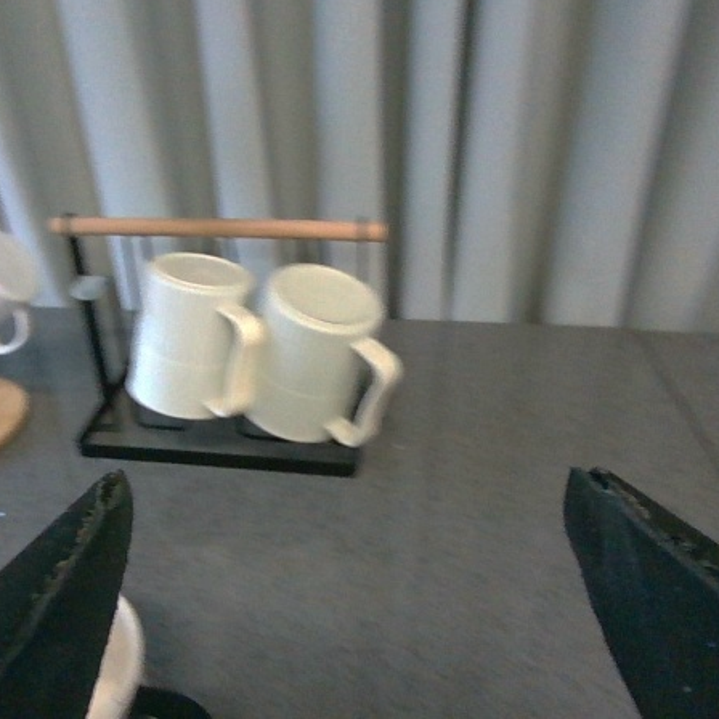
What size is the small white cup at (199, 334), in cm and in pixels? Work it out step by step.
True span ≈ 11.5 cm
Endpoints: (185, 417), (213, 258)
Span in the image = sqrt((213 - 185)^2 + (417 - 258)^2) = 161 px
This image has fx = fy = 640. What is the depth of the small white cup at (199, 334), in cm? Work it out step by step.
Depth = focal length * true span / span in the image = 640 * 11.5 / 161 = 45.7 cm
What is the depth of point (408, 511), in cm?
44.8
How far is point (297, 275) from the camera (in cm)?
42.3
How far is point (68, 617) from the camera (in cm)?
7.6
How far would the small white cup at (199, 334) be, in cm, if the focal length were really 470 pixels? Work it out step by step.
Depth = focal length * true span / span in the image = 470 * 11.5 / 161 = 33.6 cm
